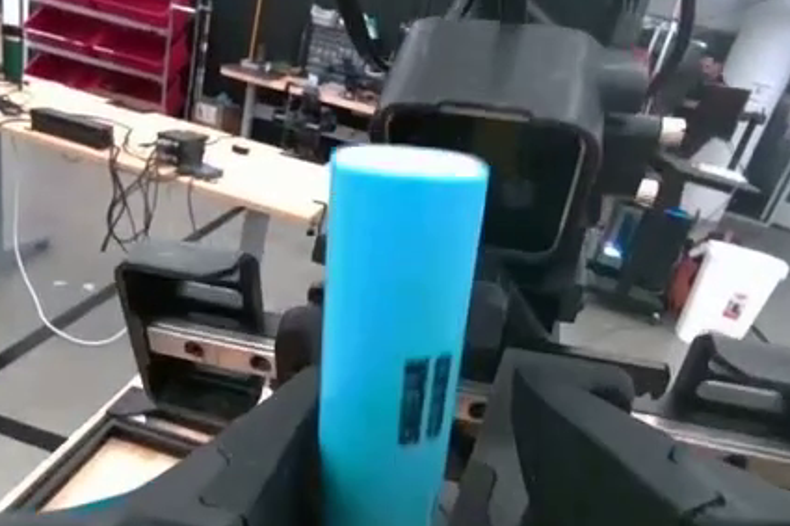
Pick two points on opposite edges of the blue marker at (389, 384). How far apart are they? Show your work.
True size ≈ 1.9 cm
Endpoints: (320, 381), (456, 388)
Size in pixels = √((456 − 320)² + (388 − 381)²) = 136 px
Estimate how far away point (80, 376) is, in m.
2.191
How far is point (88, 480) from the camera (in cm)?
65.6
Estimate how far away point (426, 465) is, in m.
0.085
